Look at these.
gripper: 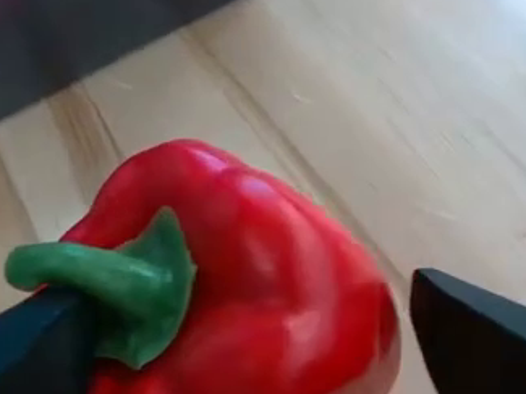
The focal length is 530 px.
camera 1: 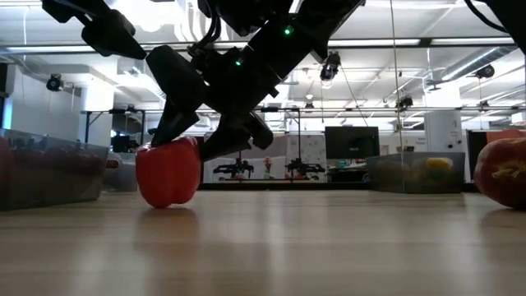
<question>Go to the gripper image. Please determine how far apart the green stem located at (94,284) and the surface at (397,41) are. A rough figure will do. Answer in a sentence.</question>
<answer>It's about 163mm.</answer>
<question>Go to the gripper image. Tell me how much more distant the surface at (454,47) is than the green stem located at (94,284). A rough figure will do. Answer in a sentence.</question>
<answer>I'd say 117mm.</answer>
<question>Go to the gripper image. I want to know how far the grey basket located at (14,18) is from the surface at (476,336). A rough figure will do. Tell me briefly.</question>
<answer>~178mm</answer>
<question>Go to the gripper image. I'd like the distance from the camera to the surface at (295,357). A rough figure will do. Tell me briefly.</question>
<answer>Maybe 82mm.</answer>
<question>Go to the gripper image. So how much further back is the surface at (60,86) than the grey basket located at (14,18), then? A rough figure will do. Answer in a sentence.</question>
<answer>My estimate is 33mm.</answer>
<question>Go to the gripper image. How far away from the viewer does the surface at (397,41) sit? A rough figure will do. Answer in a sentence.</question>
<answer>Its depth is about 209mm.</answer>
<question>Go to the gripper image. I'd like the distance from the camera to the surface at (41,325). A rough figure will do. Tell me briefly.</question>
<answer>Roughly 77mm from the viewpoint.</answer>
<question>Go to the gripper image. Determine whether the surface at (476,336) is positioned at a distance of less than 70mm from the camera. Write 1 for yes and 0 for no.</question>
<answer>0</answer>
